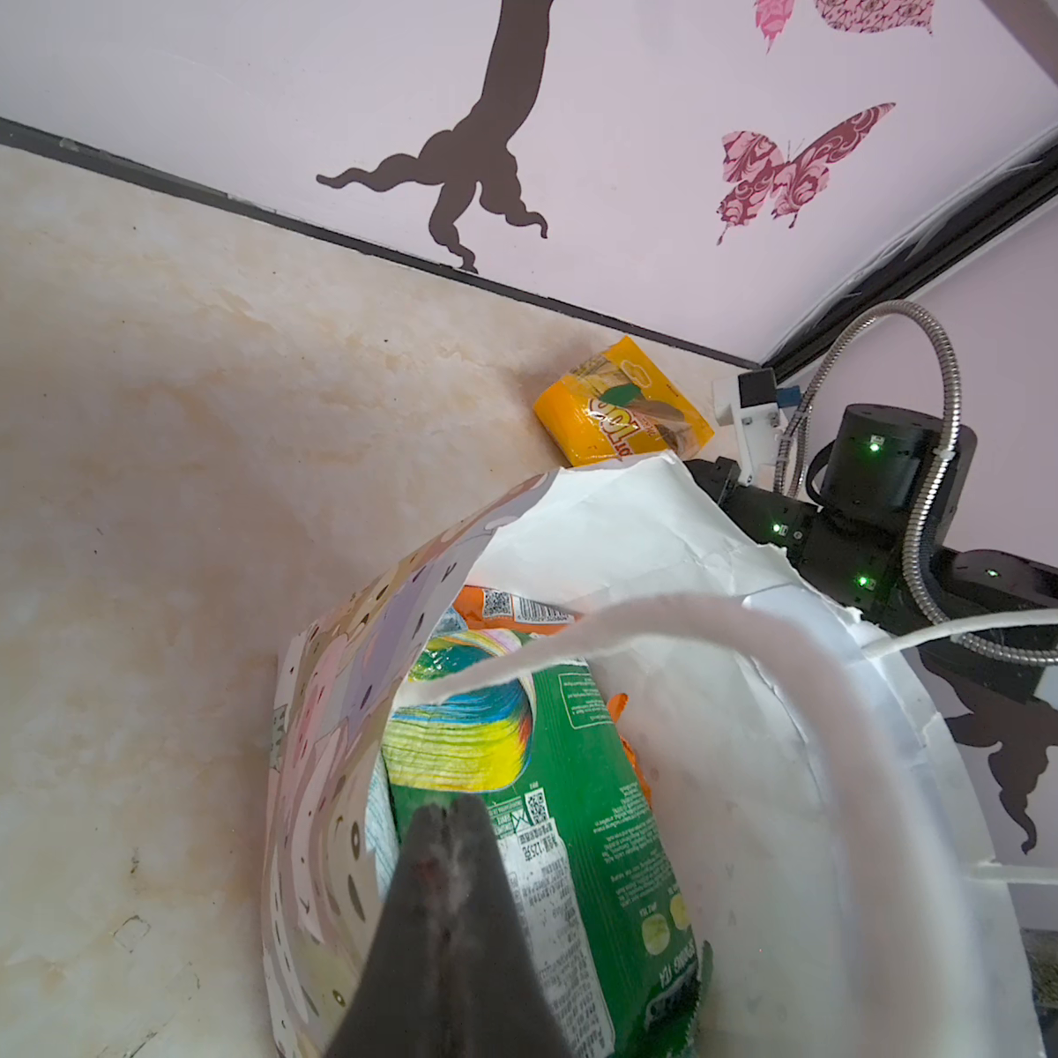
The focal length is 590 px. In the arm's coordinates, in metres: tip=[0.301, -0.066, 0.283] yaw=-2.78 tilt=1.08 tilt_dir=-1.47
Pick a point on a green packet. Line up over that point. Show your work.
Green packet: pixel (517, 743)
Where the gripper would land: (325, 864)
Error right in the image ≈ 0.077 m
Error up in the image ≈ 0.038 m
Image right, in the arm's axes = (cos(yaw), sin(yaw)) = (cos(-2.78), sin(-2.78)) = (-0.935, -0.354)
Image up, in the arm's axes = (-sin(yaw), cos(yaw)) = (0.354, -0.935)
Move = error right × image right + error up × image up = 0.077 × (-0.935, -0.354) + 0.038 × (0.354, -0.935) = (-0.059, -0.063) m
New position = tip + move = (0.301, -0.066) + (-0.059, -0.063) = (0.242, -0.129) m
Distance to move = √((-0.059)² + (-0.063)²) = 0.086 m
Lined up to begin with (within 0.02 m)? 0.086 ≥ 0.02, so no
